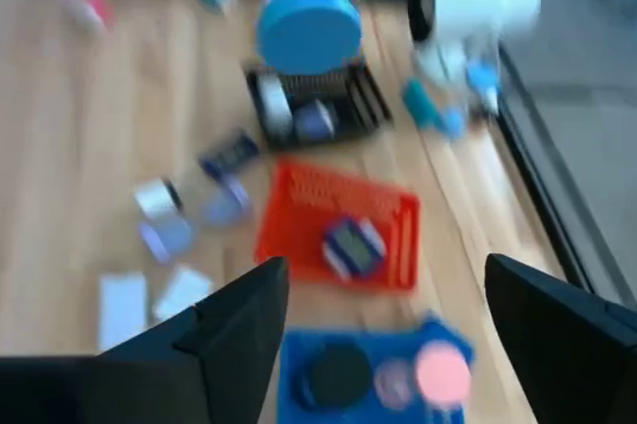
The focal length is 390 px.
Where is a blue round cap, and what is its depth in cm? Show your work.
Position in the image: (309, 29)
Opposite edges: (258, 37), (361, 37)
Apparent size = 361 - 258 = 103 px
Real size ~ 5.9 cm
Depth = focal length * real size / apparent size = 390 * 5.9 / 103 = 22.3 cm
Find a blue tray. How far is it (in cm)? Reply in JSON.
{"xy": [386, 345], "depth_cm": 33.9}
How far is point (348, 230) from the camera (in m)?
0.40
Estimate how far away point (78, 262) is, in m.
0.35
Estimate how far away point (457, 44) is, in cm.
52.9
